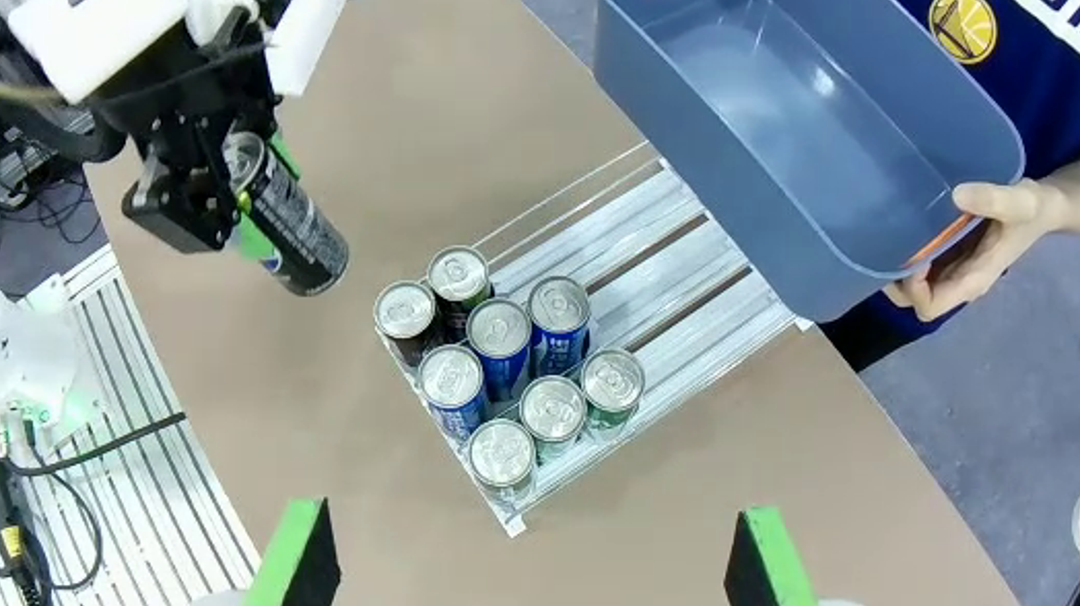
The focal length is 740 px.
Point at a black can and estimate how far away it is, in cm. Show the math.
Position in the image: (405, 306)
Edges: (388, 337), (434, 302)
Apparent size = sqrt((434 - 388)^2 + (337 - 302)^2) = 58 px
Actual size: about 4.8 cm
Depth = focal length * actual size / apparent size = 740 * 4.8 / 58 = 61.2 cm
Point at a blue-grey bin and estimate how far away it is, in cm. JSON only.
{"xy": [790, 89], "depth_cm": 55.8}
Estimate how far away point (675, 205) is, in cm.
78.5
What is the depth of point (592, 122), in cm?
83.4
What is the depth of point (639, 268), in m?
0.758
